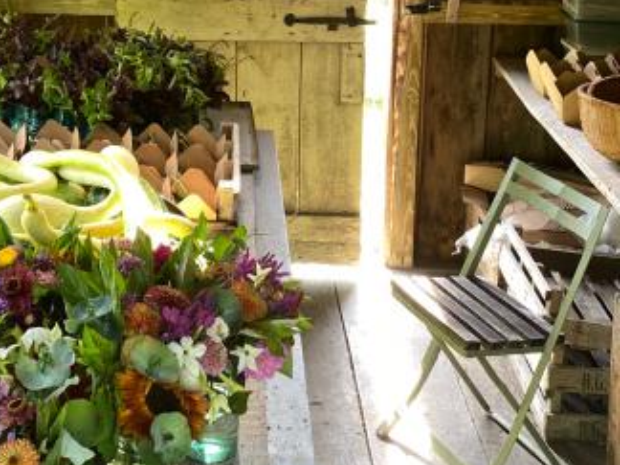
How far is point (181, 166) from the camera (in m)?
3.826
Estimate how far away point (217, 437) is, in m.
2.348
